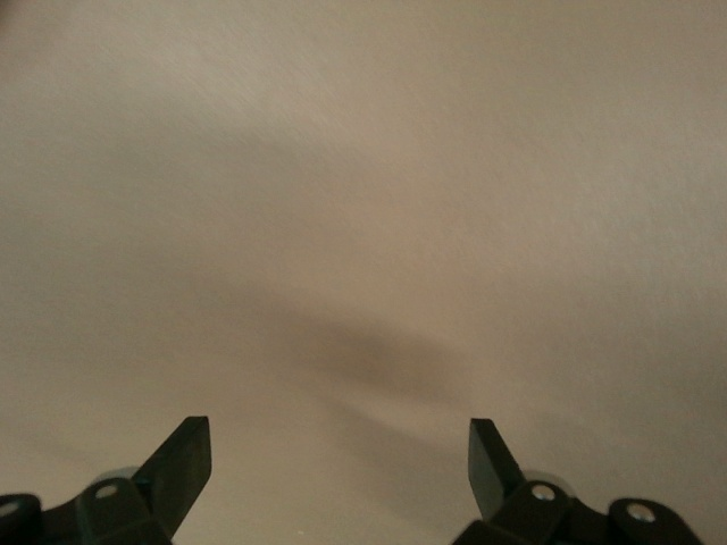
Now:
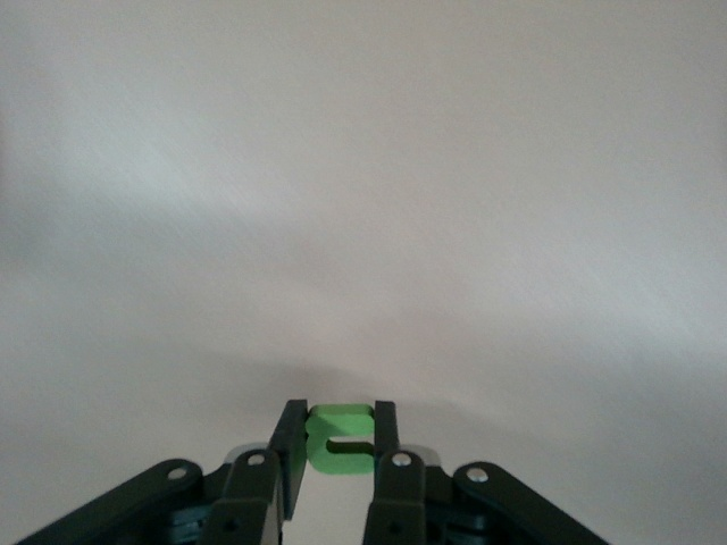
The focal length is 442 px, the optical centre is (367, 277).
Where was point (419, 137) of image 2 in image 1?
out of view
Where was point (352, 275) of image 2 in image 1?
[414, 44]
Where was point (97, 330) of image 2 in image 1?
[142, 94]
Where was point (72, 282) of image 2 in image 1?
[119, 38]
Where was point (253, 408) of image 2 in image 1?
[294, 188]
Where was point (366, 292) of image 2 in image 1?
[427, 65]
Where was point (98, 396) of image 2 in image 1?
[142, 165]
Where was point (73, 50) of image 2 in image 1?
out of view
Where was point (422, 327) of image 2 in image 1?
[485, 111]
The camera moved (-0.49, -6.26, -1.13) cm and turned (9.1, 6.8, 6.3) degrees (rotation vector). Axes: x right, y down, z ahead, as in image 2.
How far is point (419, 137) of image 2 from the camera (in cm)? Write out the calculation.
In image 1: out of view, so can't triangulate
Depth by eye ~ 19.3 cm
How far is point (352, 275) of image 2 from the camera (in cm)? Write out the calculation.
In image 1: (414, 44)
Lens distortion: small
Without the rotation = (414, 44) rotated by (-9.1, -6.8, -6.3) degrees = (340, 127)
Disparity in y = 127 - 275 = -148 px
Pixels from centre = 127 - 277 = -150 px
Depth = (focal length * move down - pixels from centre * move ahead) / disparity = (442 * (-6.26) - (-150) * (-1.13)) / (-148) = (-2766.92 - 169.5) / (-148) = -2936.42 / (-148) = 19.8 cm
